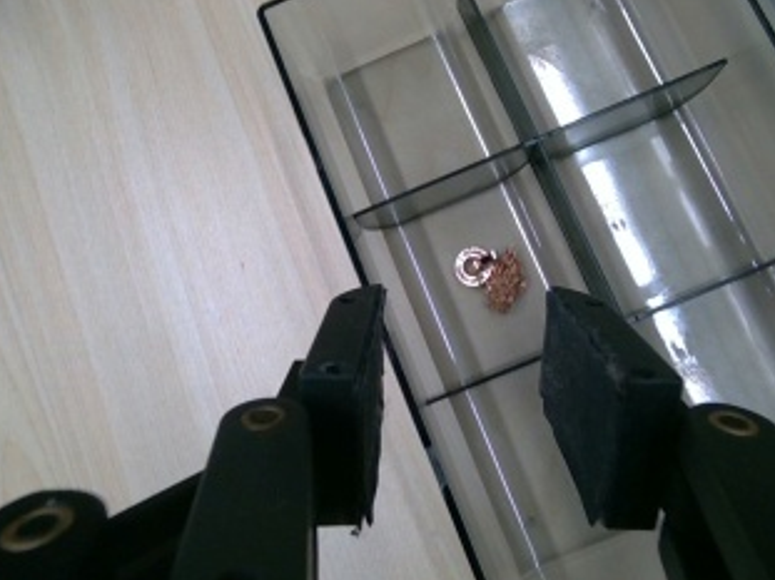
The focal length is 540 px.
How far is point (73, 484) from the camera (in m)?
0.186
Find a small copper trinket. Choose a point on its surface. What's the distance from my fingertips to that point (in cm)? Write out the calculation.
Where the fingertips would meet: at (452, 330), depth ≈ 11.2 cm
Small copper trinket: at (489, 270), depth ≈ 17.8 cm
Ahead = object depth - fingertip depth = 17.8 - 11.2 = 6.6 cm
Right of the fingertips ≈ 1.8 cm
Down from the fingertips ≈ -1.5 cm
Total distance = sqrt(ahead^2 + right^2 + down^2) = sqrt(6.6^2 + 1.8^2 + (-1.5)^2) = 7.0 cm
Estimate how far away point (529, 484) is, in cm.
17.0
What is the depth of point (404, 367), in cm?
17.9
